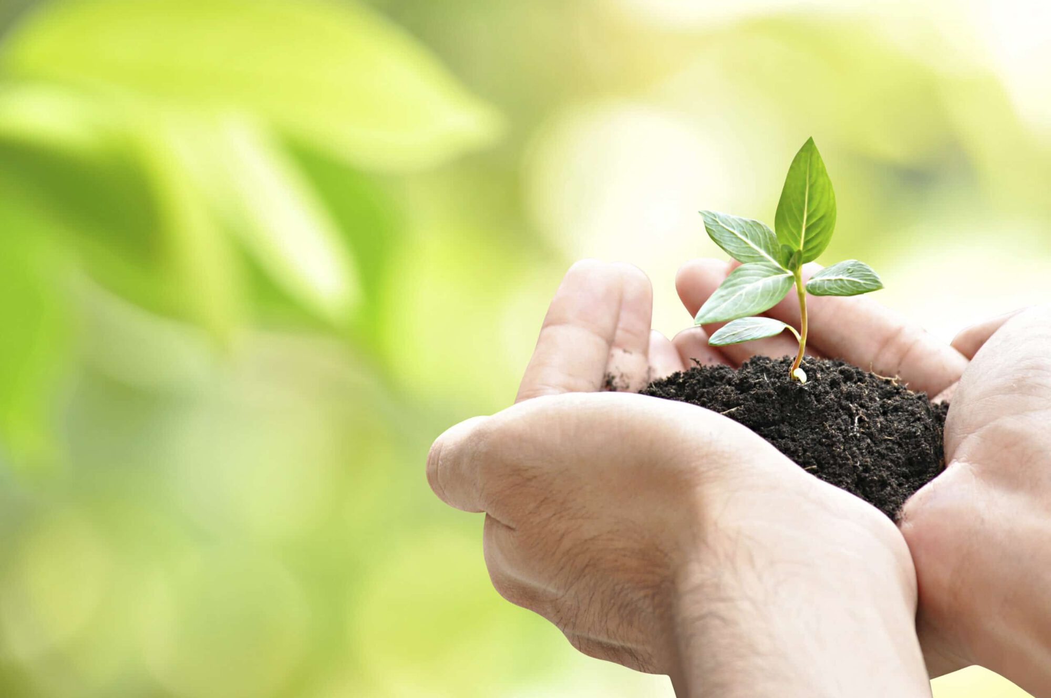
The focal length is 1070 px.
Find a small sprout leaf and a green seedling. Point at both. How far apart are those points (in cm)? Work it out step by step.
Small sprout leaf: at (806, 205), depth: about 30.5 cm
Green seedling: at (780, 259), depth: about 31.2 cm
Offset in the image plane: about 1.6 cm
Depth offset = 31.2 - 30.5 = 0.7 cm
Distance = sqrt(offset in the image plane^2 + depth offset^2) = sqrt(1.6^2 + 0.7^2) = 1.7 cm
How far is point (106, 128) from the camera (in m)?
0.427
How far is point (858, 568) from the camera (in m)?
0.263
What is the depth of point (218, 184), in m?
0.454
